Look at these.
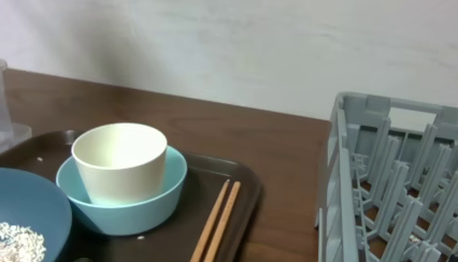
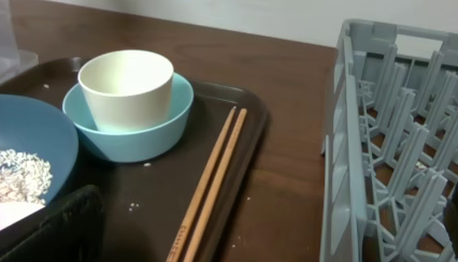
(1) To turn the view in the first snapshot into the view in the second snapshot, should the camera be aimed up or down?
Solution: down
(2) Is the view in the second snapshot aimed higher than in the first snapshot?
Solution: no
